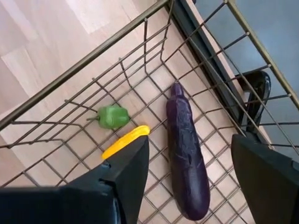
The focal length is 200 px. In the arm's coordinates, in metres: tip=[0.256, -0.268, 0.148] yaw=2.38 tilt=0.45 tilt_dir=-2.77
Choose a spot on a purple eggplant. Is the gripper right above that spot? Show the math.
Purple eggplant: at (187, 162)
Where the gripper would land: (152, 132)
Error right in the picture ≈ 0.035 m
Error up in the picture ≈ -0.033 m
Picture right, in the arm's axes = (cos(yaw), sin(yaw)) = (cos(2.38), sin(2.38)) = (-0.724, 0.690)
Picture up, in the arm's axes = (-sin(yaw), cos(yaw)) = (-0.690, -0.724)
Move = error right · picture right + error up · picture up = 0.035 · (-0.724, 0.690) + (-0.033) · (-0.690, -0.724) = (-0.003, 0.048) m
Target = tip + move = (0.256, -0.268) + (-0.003, 0.048) = (0.253, -0.220) m
Length of the move = √((-0.003)² + 0.048²) = 0.048 m
Lined up (within 0.02 m)? 0.048 ≥ 0.02, so no
